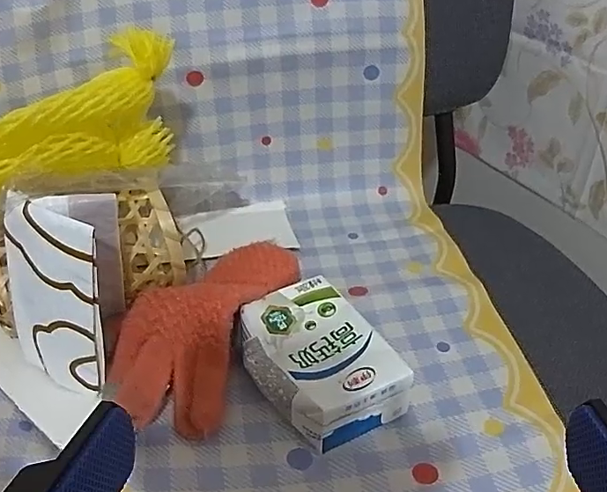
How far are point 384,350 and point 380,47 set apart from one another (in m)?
0.29

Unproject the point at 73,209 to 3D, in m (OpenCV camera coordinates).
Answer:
(-0.126, -0.020, 0.279)

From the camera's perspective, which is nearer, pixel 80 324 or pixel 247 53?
pixel 80 324

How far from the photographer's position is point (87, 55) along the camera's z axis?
41.9 cm

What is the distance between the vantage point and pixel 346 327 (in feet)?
1.12

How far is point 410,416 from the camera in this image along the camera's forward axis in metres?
0.32

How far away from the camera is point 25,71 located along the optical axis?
401 mm

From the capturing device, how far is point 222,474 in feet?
0.94

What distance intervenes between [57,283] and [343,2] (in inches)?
13.26

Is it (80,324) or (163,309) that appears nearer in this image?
(80,324)

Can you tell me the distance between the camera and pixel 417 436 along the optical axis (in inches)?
12.26

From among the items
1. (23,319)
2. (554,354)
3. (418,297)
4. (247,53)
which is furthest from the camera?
(247,53)

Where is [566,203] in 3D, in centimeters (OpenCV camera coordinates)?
(31.6, -5.3, 60.1)

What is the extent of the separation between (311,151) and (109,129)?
0.719ft

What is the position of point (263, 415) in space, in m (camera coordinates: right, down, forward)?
(-0.026, 0.105, 0.324)

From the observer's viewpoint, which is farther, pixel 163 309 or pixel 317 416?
pixel 163 309

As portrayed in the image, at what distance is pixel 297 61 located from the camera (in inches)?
18.23

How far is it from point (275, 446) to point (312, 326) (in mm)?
82

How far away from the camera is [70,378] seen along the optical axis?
0.31 metres

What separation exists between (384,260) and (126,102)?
0.809ft

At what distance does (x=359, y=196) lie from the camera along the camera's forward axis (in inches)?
21.00

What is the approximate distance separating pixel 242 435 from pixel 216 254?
188mm

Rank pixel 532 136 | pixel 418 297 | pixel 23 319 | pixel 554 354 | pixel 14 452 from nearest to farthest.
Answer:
pixel 14 452
pixel 23 319
pixel 554 354
pixel 418 297
pixel 532 136
